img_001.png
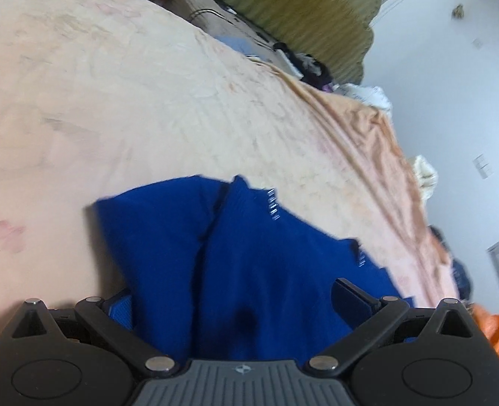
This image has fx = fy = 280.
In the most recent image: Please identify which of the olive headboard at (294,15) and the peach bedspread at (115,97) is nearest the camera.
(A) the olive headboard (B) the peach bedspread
B
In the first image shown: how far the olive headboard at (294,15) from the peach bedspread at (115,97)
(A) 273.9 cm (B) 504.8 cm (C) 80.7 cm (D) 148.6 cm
D
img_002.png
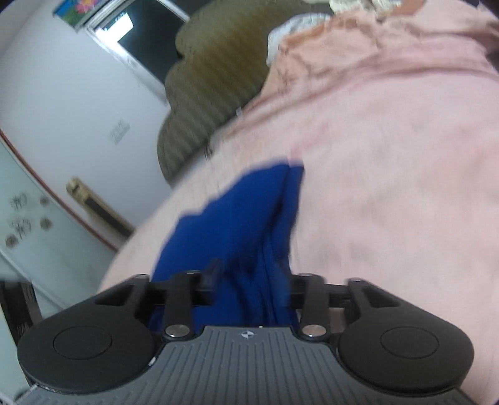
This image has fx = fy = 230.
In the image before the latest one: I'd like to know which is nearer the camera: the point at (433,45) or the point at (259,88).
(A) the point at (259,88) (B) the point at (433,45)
A
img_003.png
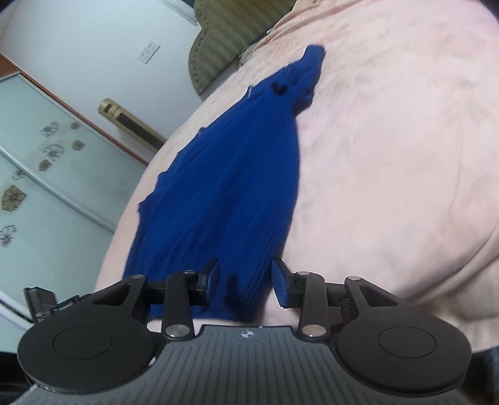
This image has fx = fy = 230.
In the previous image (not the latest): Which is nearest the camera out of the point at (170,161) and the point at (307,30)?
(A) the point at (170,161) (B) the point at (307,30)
B
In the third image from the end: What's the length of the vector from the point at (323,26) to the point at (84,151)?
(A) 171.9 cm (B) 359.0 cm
A
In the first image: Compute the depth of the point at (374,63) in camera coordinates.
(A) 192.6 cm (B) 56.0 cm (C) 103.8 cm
A
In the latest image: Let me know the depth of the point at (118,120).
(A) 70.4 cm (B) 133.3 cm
B
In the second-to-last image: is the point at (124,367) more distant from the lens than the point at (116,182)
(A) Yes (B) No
B
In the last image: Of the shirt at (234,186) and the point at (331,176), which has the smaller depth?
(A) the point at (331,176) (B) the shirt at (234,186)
A
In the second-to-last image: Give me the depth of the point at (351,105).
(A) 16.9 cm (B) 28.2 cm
B
